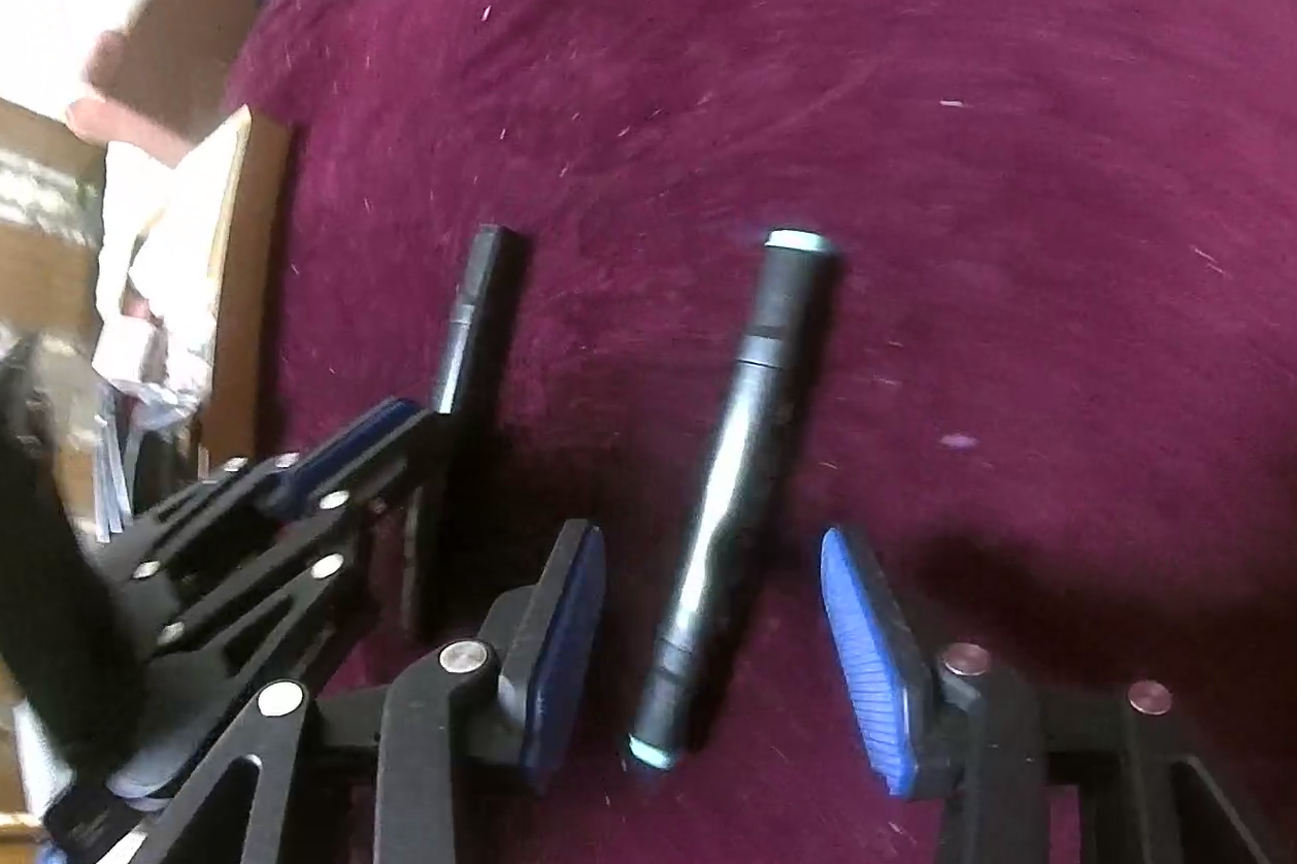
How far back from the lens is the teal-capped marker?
15.5 cm
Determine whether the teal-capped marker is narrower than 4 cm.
yes
